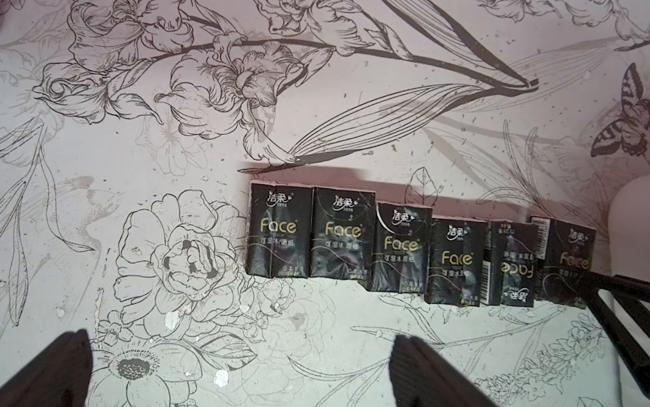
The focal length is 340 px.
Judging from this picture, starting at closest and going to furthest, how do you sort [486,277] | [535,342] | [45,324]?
[45,324] < [486,277] < [535,342]

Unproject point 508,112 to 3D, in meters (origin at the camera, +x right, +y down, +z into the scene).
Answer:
(0.150, -0.075, 0.331)

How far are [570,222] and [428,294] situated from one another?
15.7 centimetres

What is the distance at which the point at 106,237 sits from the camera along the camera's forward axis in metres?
0.225

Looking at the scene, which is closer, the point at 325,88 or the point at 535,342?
the point at 325,88

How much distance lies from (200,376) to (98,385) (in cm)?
7.3

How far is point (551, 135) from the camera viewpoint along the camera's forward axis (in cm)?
34.8

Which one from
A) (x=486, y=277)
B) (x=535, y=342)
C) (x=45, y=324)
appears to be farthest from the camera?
(x=535, y=342)

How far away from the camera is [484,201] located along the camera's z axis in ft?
1.086

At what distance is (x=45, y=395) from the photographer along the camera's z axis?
2.67 inches

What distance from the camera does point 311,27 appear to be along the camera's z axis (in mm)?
264

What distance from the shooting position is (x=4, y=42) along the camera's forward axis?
0.617 feet

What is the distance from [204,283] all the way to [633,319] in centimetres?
32.7

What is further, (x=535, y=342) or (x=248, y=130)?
(x=535, y=342)

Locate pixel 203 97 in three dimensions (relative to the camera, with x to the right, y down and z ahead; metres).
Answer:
(-0.091, -0.074, 0.239)

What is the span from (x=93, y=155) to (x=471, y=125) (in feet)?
0.995

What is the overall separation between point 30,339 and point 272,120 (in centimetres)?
22.7

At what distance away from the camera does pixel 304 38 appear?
0.262m

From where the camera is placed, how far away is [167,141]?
23.3cm

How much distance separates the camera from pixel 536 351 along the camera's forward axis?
361 mm

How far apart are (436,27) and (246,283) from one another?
0.818ft

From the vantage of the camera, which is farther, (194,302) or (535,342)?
(535,342)

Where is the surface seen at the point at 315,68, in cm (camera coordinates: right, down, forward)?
(-0.9, -10.0, 26.7)
